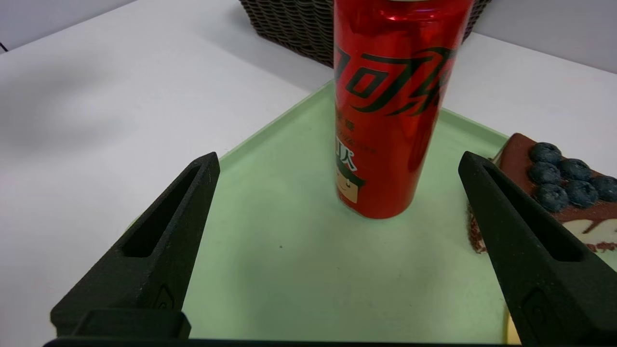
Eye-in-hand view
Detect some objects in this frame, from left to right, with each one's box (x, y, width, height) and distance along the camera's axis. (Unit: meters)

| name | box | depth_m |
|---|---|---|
| green tray | [183, 83, 324, 260] | 0.209 |
| dark brown wicker basket | [240, 0, 251, 67] | 0.315 |
| red soda can | [334, 0, 139, 218] | 0.124 |
| chocolate blueberry cake slice | [469, 133, 148, 120] | 0.167 |

